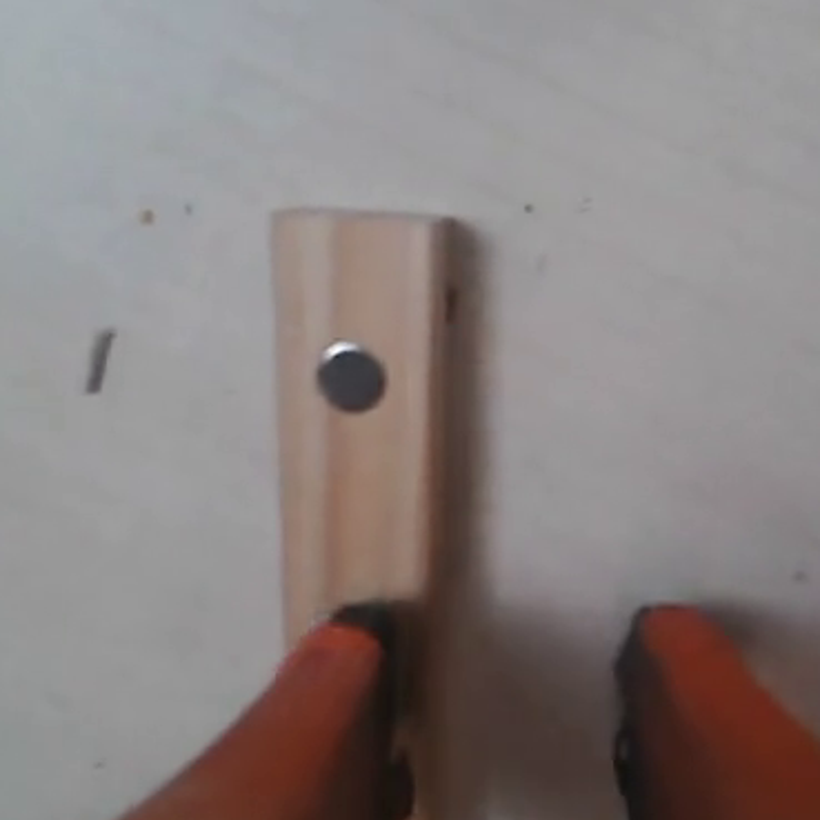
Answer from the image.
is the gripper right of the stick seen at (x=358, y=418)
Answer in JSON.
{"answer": true}

